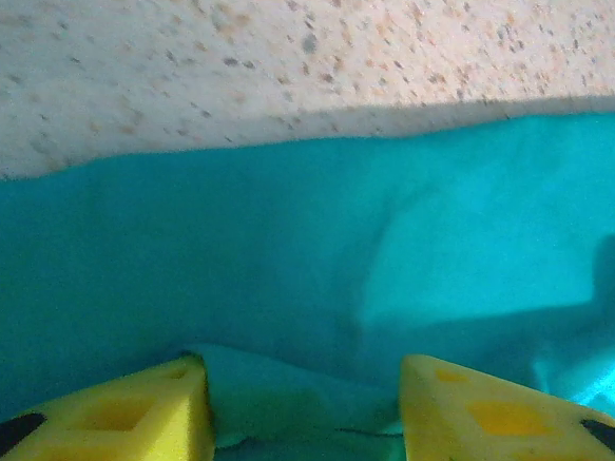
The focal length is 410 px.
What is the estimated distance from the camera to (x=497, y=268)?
133mm

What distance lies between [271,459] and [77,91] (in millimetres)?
93

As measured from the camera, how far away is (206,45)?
3.73 inches

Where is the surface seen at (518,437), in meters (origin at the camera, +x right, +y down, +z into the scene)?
(0.031, 0.031, 0.061)

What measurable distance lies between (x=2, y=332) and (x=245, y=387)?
5.0 cm

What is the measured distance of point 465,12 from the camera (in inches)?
5.01

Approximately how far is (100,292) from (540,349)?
136 millimetres

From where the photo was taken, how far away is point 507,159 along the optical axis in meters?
0.132

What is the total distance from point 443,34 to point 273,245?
0.084m

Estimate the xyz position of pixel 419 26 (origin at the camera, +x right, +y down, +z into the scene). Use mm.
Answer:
(33, -60, 120)

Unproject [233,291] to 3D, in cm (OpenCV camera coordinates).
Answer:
(-1.8, 1.5, 9.8)

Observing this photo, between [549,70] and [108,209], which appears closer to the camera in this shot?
[108,209]

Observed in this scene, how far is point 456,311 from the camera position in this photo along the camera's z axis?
12.6 centimetres

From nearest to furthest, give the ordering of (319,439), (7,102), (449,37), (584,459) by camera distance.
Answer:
(584,459)
(7,102)
(319,439)
(449,37)

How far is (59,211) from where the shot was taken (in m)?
0.083

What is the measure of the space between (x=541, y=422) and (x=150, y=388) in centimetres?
6.6

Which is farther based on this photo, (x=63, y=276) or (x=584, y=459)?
(x=63, y=276)

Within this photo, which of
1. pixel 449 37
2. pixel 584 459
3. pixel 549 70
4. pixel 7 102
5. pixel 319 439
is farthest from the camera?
pixel 549 70

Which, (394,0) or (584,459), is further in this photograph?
(394,0)

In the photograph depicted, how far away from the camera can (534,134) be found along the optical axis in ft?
0.446

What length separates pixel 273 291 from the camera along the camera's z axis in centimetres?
10.2

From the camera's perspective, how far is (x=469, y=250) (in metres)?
0.127

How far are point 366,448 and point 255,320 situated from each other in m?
0.042
